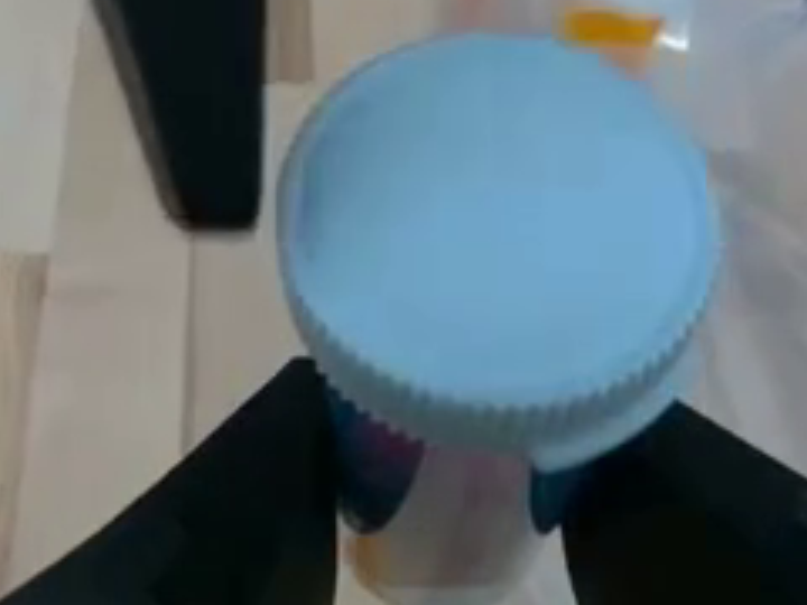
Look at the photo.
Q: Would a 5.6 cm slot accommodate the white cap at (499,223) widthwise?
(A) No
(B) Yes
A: B
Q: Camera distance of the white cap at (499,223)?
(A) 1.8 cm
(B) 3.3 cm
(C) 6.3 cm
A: C
